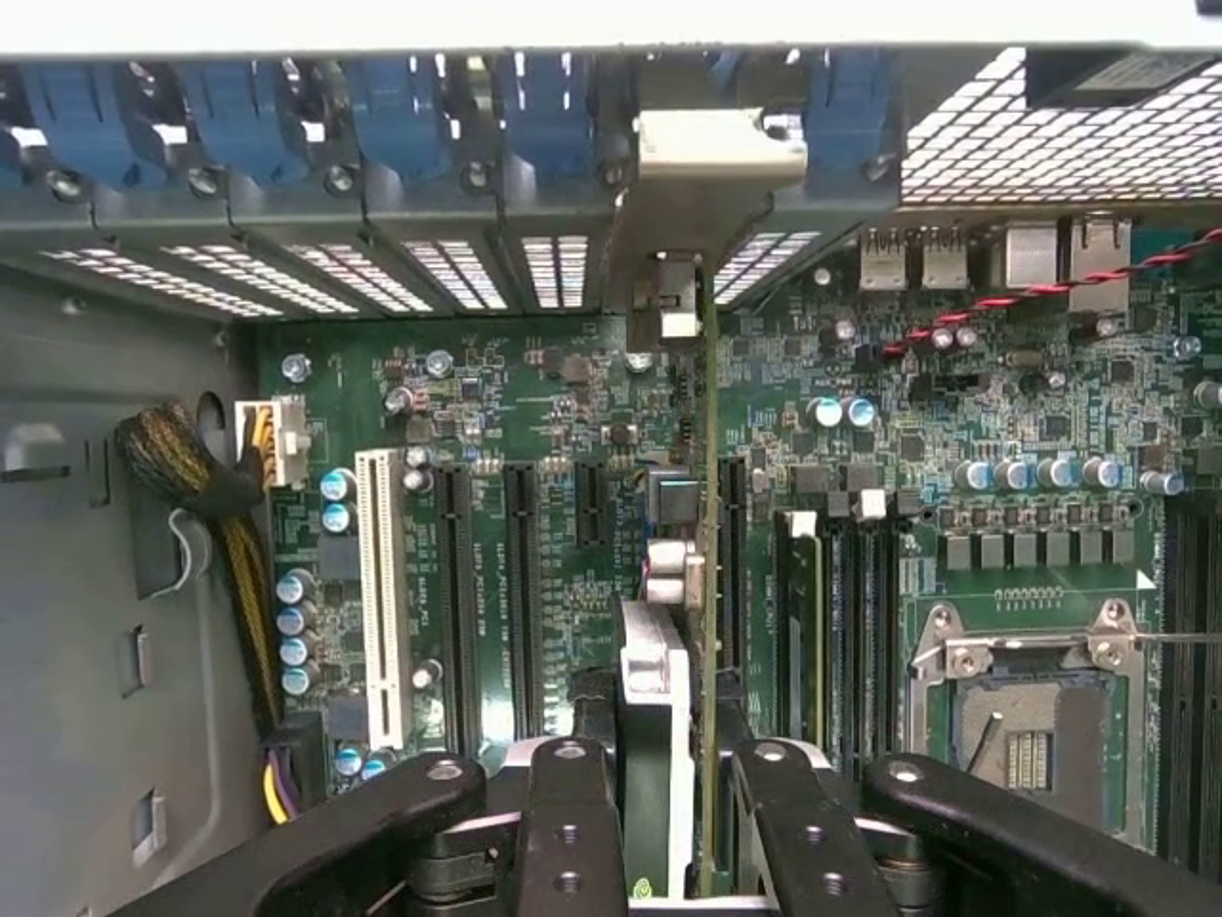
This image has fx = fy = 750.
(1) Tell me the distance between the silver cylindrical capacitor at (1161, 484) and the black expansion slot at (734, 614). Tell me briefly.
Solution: It's about 5.4 inches.
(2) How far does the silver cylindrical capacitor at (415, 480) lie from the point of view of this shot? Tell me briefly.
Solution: Looks like 8.3 inches.
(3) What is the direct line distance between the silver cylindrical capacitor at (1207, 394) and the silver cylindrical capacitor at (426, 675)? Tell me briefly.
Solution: approx 9.9 inches
